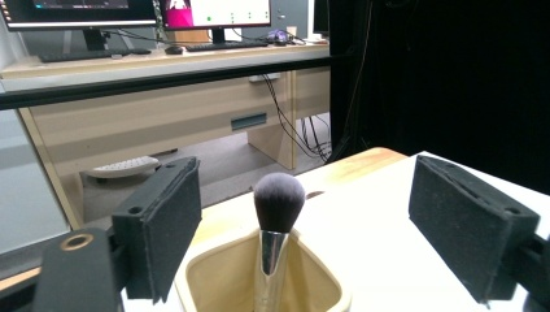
Prompt: Depth to point (361,63), please.
Response: 132 cm.

Prompt: farther from camera: point (500,248) or point (341,14)?
Response: Point (341,14).

Prompt: How far is point (380,68) from where the picture was taken?
Response: 142 cm.

Prompt: Which lies at a shorter distance from the camera: point (478,290) or point (472,115)?
Response: Point (478,290).

Prompt: What depth does the camera see point (385,87) at?
Response: 142 cm.

Prompt: How much distance lies between point (341,14) and point (380,68), point to point?
Response: 36 cm.

Prompt: Roughly how far is point (500,248) from point (361,63) in the actual scene?
Response: 138 cm.

